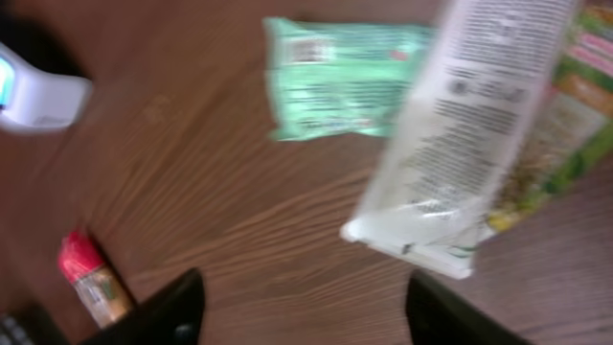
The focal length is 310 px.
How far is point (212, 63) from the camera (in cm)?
27.7
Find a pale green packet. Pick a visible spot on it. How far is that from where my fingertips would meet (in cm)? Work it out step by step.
Where the fingertips would meet: pixel (303, 285), depth ≈ 9.5 cm
Pale green packet: pixel (343, 66), depth ≈ 20.9 cm
Forward = object depth - fingertip depth = 20.9 - 9.5 = 11.4 cm
Right of the fingertips ≈ 2.7 cm
Down from the fingertips ≈ -10.5 cm
Distance = sqrt(forward^2 + right^2 + down^2) = sqrt(11.4^2 + 2.7^2 + (-10.5)^2) = 15.7 cm
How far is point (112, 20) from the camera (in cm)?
31.2
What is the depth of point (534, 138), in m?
0.160
